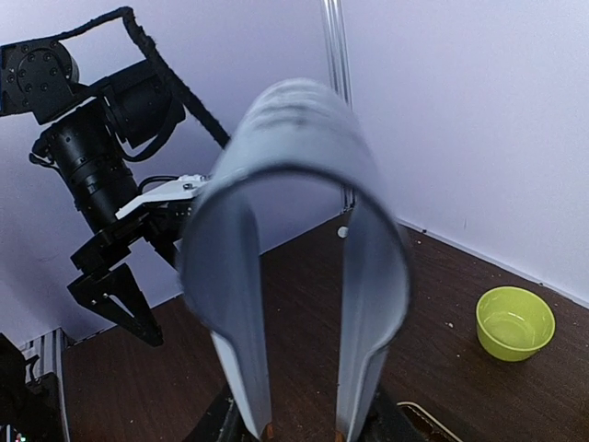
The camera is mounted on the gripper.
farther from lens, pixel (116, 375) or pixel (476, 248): Pixel (476, 248)
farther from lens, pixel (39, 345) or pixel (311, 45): Pixel (311, 45)
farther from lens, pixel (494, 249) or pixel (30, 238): Pixel (494, 249)
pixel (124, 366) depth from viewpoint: 38 cm
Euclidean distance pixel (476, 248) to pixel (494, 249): 4 cm
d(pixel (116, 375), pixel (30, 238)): 27 cm
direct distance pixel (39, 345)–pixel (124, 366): 23 cm
